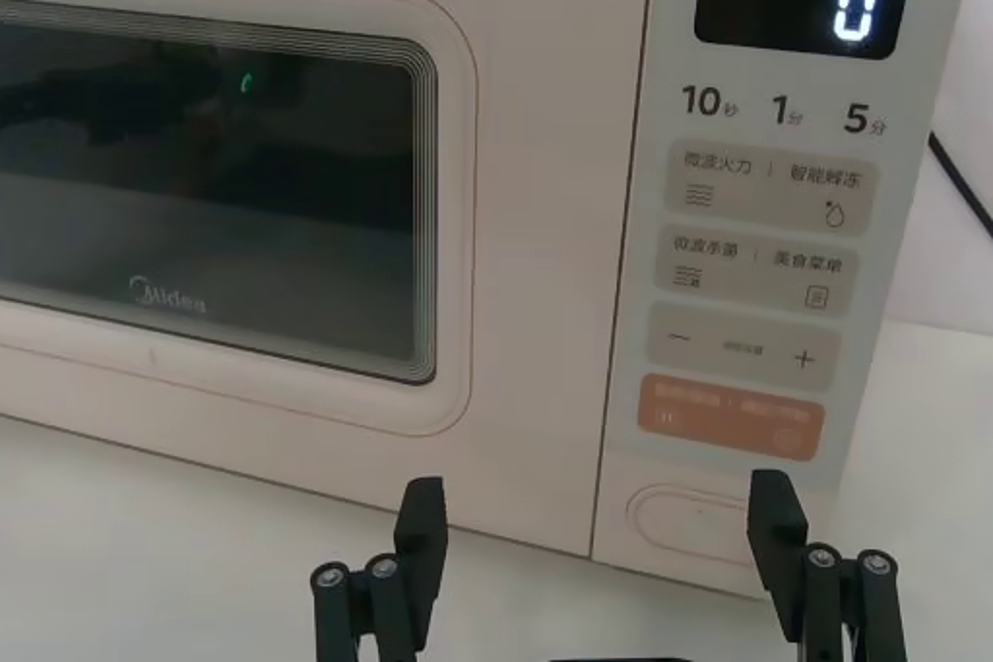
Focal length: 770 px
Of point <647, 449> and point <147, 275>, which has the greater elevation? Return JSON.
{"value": "point <147, 275>"}
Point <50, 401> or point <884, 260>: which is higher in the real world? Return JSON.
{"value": "point <884, 260>"}
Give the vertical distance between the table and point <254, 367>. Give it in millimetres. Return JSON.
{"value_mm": 67}
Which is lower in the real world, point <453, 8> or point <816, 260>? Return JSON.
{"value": "point <816, 260>"}
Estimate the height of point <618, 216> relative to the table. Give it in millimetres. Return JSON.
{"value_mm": 151}
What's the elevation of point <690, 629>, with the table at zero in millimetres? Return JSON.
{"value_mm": 0}
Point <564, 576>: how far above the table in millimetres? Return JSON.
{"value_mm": 0}
